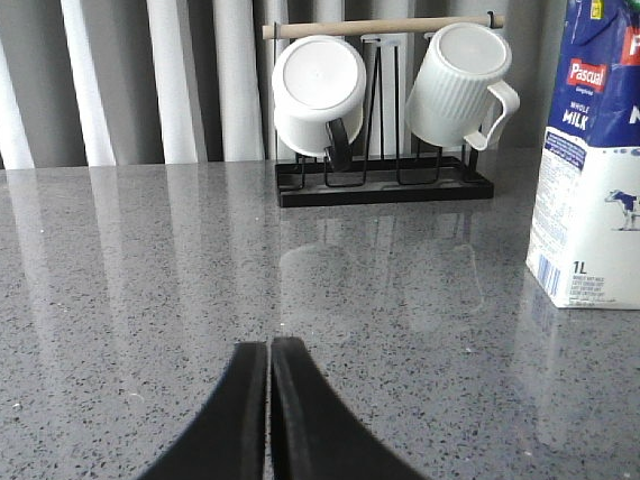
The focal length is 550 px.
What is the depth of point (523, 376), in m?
0.296
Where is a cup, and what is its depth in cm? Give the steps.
Pixel: (466, 63)
Endpoints: (420, 70), (517, 108)
Apparent size = √((517 - 420)² + (108 - 70)²) = 104 px
True size ≈ 9.8 cm
Distance from the camera = focal length · true size / apparent size = 550 · 9.8 / 104 = 51.8 cm
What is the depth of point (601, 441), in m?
0.250
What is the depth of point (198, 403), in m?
0.285
